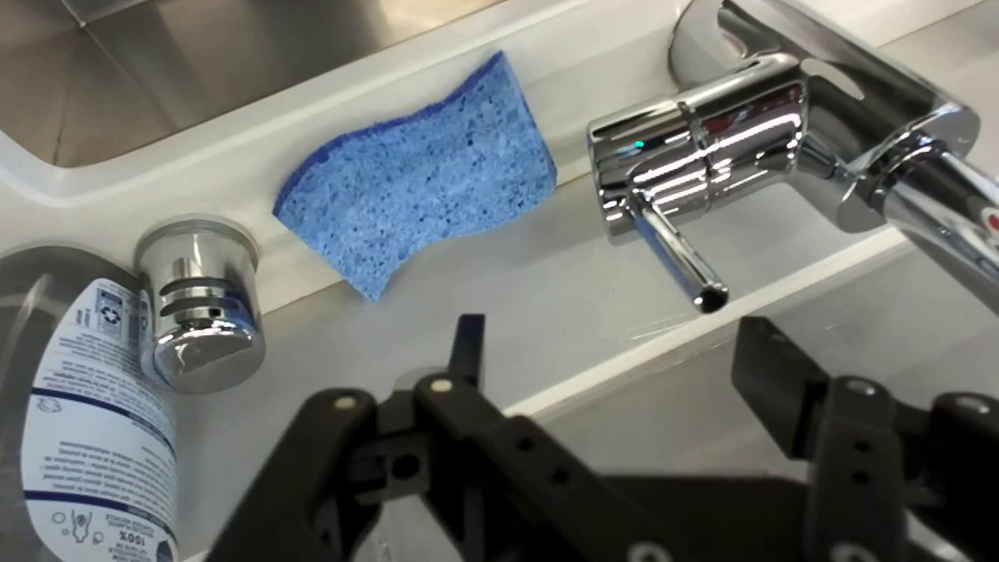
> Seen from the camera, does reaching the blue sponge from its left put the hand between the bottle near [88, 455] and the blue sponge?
Yes
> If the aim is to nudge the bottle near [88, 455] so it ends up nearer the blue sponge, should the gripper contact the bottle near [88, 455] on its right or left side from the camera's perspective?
Left
